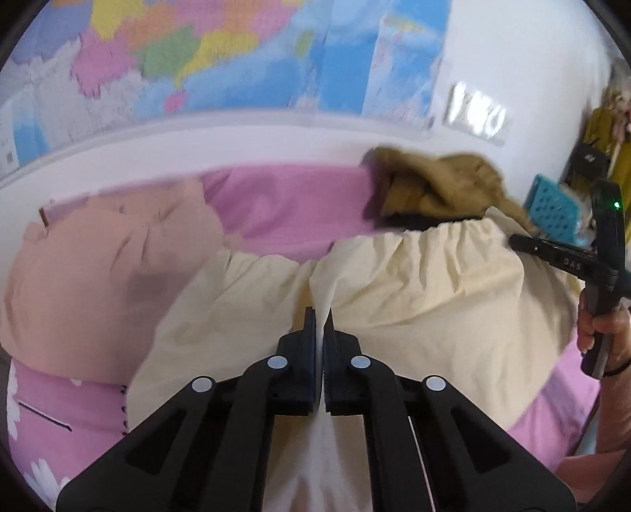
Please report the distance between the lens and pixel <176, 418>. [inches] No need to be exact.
2
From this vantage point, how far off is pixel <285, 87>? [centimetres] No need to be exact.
28
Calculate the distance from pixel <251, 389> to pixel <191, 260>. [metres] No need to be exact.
0.19
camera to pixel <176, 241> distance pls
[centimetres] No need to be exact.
24
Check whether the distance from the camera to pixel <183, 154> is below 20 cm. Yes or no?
No
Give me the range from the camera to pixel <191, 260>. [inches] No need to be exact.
9
